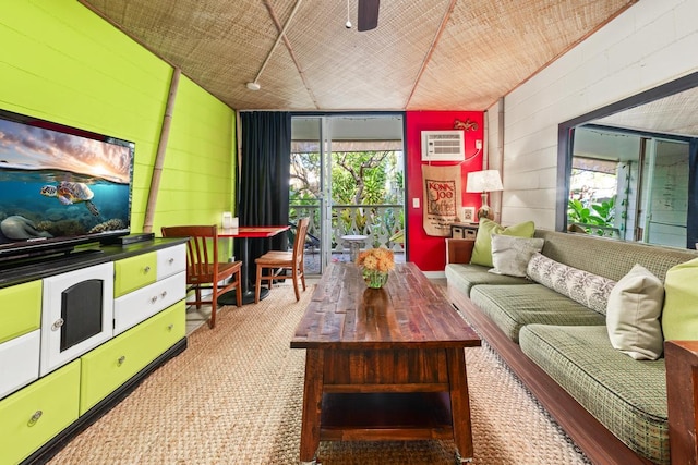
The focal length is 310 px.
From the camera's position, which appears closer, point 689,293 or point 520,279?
point 689,293

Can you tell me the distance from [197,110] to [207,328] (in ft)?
7.46

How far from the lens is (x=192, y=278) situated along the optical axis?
2648mm

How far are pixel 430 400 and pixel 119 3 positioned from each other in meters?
2.99

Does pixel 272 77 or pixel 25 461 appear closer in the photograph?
pixel 25 461

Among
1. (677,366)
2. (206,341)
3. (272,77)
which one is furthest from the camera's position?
(272,77)

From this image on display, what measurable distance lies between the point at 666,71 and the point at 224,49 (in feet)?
10.1

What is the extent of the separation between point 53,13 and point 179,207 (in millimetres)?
1596

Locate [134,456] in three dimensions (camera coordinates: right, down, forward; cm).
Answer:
(-90, 94, 129)

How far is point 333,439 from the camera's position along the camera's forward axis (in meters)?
1.20

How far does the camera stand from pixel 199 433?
142cm

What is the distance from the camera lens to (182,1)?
2.01m

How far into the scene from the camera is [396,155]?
20.7 feet

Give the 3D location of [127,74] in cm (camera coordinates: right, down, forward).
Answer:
(-169, -120, 234)

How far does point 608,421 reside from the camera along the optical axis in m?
1.04

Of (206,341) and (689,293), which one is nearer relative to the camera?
(689,293)

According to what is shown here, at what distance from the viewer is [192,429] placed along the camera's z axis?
1452 millimetres

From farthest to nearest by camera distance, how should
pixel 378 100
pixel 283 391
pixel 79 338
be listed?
1. pixel 378 100
2. pixel 283 391
3. pixel 79 338

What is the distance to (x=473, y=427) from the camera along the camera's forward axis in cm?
147

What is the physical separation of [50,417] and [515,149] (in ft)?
13.8

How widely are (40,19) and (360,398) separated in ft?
8.80

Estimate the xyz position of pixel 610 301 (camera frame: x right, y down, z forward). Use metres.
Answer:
(1.20, 0.32, 1.41)

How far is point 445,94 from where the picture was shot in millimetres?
3592
